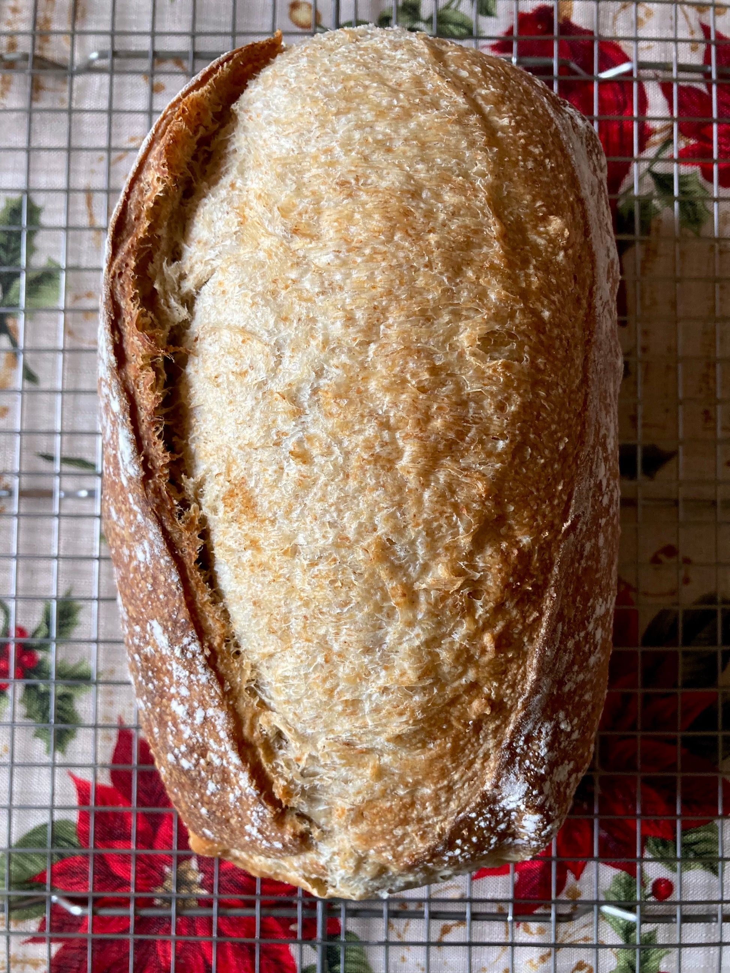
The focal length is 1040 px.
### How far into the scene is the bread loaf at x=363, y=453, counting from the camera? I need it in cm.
28.4

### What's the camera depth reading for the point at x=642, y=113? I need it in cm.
38.7

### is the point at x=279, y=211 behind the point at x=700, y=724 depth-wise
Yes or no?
No

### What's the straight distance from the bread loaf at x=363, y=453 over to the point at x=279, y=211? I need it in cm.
7.4

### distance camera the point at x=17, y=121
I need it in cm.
39.1

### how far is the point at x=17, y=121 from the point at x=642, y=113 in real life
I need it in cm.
23.4

